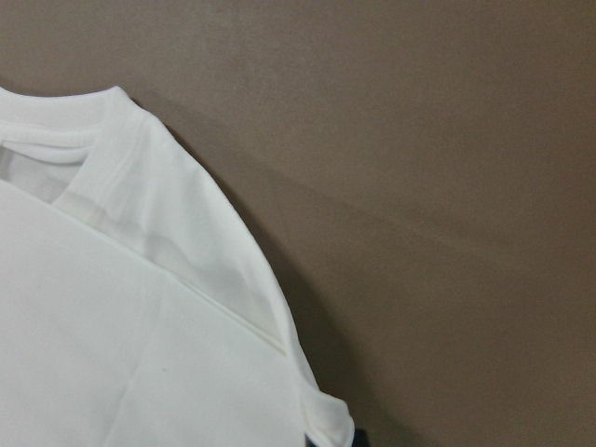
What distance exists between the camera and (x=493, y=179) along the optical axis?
0.559ft

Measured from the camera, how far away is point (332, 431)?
155 millimetres

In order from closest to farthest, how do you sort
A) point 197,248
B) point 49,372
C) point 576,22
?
point 576,22 < point 197,248 < point 49,372

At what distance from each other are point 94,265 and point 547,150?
21.4cm

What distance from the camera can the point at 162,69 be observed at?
8.62 inches

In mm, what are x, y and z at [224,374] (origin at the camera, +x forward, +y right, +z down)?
(197, -34, 70)

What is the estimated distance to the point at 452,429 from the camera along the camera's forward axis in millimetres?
170

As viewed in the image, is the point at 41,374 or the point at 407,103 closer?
the point at 407,103

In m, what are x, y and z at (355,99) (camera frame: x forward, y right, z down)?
(0.188, 0.025, -0.054)

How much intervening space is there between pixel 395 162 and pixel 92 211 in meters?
0.15

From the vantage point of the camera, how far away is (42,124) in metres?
0.23

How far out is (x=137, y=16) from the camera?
225 millimetres

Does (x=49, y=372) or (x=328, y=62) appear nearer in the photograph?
(x=328, y=62)

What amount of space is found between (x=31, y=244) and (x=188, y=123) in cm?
11.2

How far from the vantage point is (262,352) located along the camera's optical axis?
18.9 cm

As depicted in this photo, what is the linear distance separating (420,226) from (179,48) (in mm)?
147

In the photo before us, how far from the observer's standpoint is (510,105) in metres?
0.17

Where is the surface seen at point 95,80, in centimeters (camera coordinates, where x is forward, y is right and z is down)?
(23.1, -10.9, -7.6)

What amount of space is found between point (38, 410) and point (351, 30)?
252mm

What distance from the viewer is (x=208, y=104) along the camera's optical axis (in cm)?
21.0

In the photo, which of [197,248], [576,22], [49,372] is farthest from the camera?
[49,372]

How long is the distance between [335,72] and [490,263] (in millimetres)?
104
